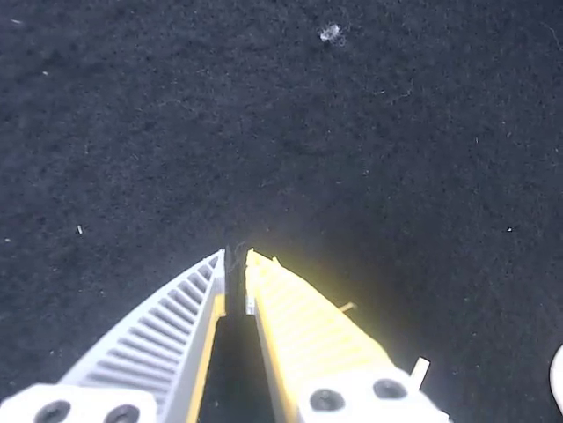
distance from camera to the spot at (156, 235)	14.4 centimeters.
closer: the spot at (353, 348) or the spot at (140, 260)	The spot at (353, 348).
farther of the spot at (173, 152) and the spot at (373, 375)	The spot at (173, 152).
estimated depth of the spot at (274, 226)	15.6 centimeters.
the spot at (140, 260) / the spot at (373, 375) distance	9.3 centimeters.
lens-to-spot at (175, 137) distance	14.7 centimeters.
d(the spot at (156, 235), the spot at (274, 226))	4.4 centimeters.
